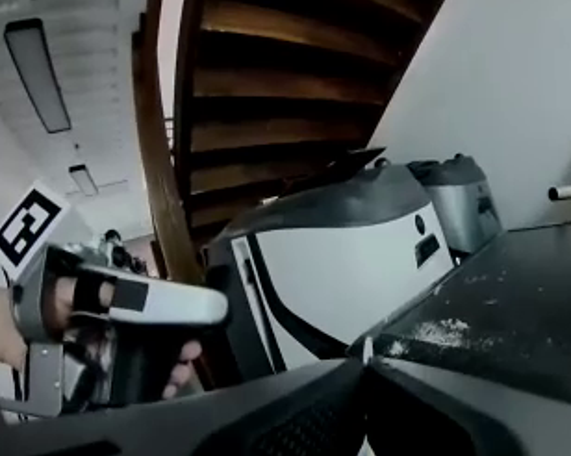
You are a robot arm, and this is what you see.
How far from the camera would you say the surface at column 238, row 136 is in cm? Answer: ~144.8 centimetres
Which is further into the scene, the surface at column 312, row 342 or the surface at column 562, row 266? Answer: the surface at column 312, row 342
Compute the depth of the surface at column 334, row 347 in camera coordinates. (Unit: cm) Answer: ~55.0 centimetres
Next: the surface at column 171, row 182 or the surface at column 479, row 343, which is closer to the camera? Answer: the surface at column 479, row 343
Depth of the surface at column 408, row 282 from the viewer in cm? Answer: ~54.6 centimetres
Any idea how far the surface at column 562, row 266 is from the surface at column 408, row 282 in cm? Answer: ~31.8 centimetres
Based on this photo, what's the distance between the surface at column 238, row 136 and the surface at column 479, row 343 in cm? Answer: ~143.6 centimetres
